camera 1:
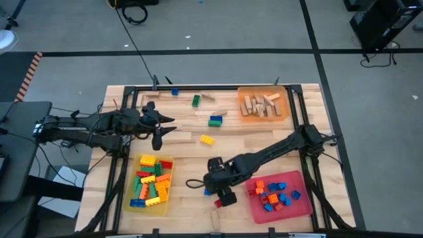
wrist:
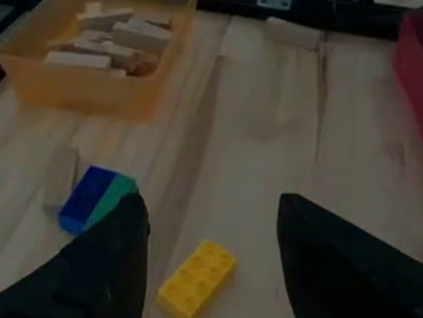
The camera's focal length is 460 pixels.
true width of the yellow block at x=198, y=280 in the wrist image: 35 millimeters
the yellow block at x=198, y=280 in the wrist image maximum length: 68 millimeters
